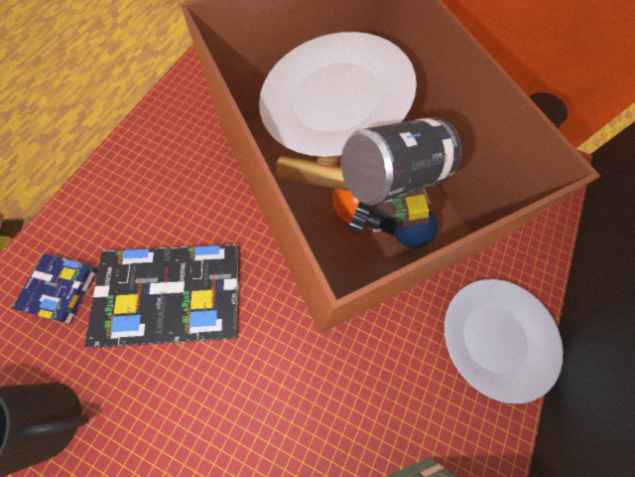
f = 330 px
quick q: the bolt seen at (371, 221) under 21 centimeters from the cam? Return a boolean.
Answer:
False
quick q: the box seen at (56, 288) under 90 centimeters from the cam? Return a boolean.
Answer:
True
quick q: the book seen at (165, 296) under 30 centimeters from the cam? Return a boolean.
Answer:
False
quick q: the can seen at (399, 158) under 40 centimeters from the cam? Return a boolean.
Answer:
True
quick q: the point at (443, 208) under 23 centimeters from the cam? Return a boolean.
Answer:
False
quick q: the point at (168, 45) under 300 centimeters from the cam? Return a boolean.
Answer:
True
